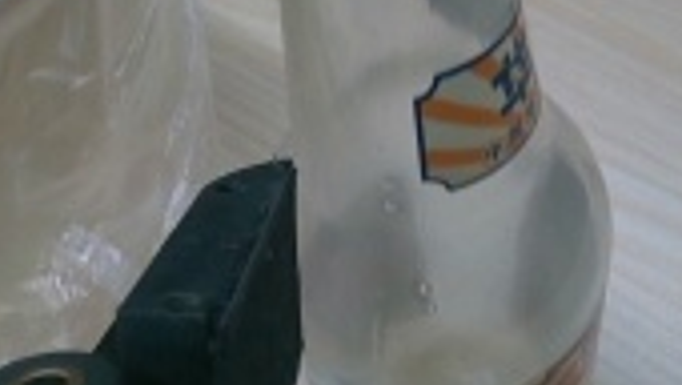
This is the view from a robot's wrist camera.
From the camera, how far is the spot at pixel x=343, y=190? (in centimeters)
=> 10.4 centimeters
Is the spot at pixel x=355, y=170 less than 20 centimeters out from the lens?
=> Yes
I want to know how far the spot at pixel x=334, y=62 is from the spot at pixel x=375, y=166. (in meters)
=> 0.016 meters
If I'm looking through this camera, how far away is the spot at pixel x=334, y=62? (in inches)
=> 4.2 inches
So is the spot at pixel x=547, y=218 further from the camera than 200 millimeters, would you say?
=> No
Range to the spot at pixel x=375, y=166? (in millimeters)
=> 99 millimeters
